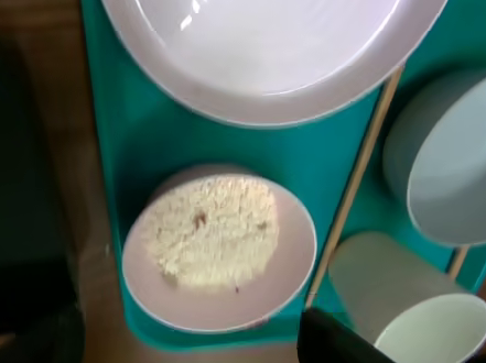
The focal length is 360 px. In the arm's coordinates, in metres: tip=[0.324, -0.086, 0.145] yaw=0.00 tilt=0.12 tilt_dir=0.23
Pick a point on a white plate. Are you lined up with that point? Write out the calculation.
White plate: pixel (263, 59)
Going straight down, the gripper lands at: (164, 151)
Error right in the image ~ 0.057 m
Error up in the image ~ 0.056 m
Image right, in the arm's axes = (cos(yaw), sin(yaw)) = (cos(0.00), sin(0.00)) = (1.000, 0.000)
Image up, in the arm's axes = (-sin(yaw), cos(yaw)) = (0.000, 1.000)
Move = error right * image right + error up * image up = 0.057 * (1.000, 0.000) + 0.056 * (0.000, 1.000) = (0.057, 0.056) m
Target = tip + move = (0.324, -0.086) + (0.057, 0.056) = (0.381, -0.030) m
Length of the move = sqrt(0.057**2 + 0.056**2) = 0.080 m
Lined up (within 0.02 m)? 0.080 >= 0.02, so no
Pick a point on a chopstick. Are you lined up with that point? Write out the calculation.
Chopstick: pixel (391, 87)
Going straight down, the gripper lands at: (164, 151)
Error right in the image ~ 0.142 m
Error up in the image ~ 0.040 m
Image right, in the arm's axes = (cos(yaw), sin(yaw)) = (cos(0.00), sin(0.00)) = (1.000, 0.000)
Image up, in the arm's axes = (-sin(yaw), cos(yaw)) = (0.000, 1.000)
Move = error right * image right + error up * image up = 0.142 * (1.000, 0.000) + 0.040 * (0.000, 1.000) = (0.142, 0.040) m
Target = tip + move = (0.324, -0.086) + (0.142, 0.040) = (0.466, -0.046) m
Length of the move = sqrt(0.142**2 + 0.040**2) = 0.148 m
Lined up (within 0.02 m)? 0.148 >= 0.02, so no
